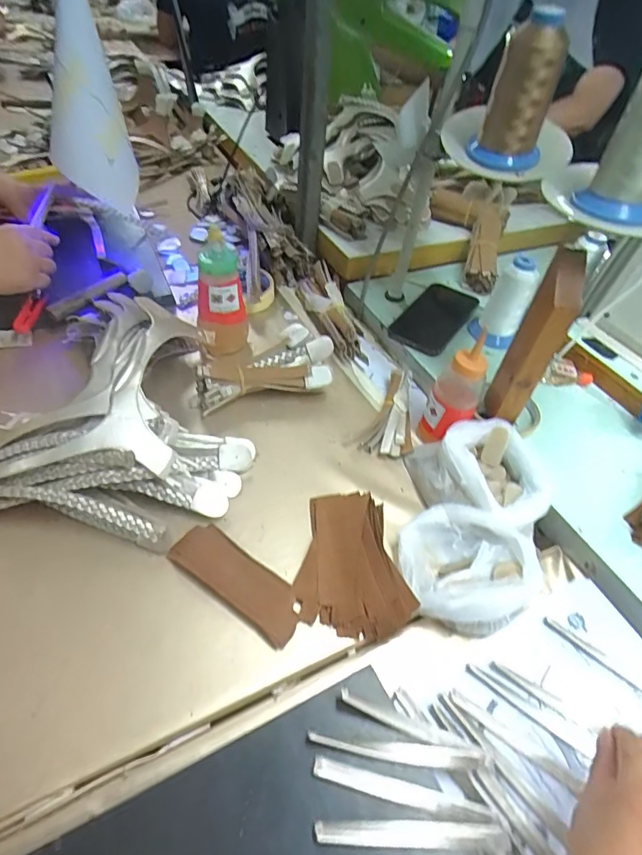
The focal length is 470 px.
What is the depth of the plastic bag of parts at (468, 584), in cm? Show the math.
Edges: (397, 567), (541, 567)
True size ~ 13.0 cm
Size in pixels = 541 - 397 = 144 px
Distance from the camera = focal length * true size / size in pixels = 470 * 13.0 / 144 = 42.4 cm
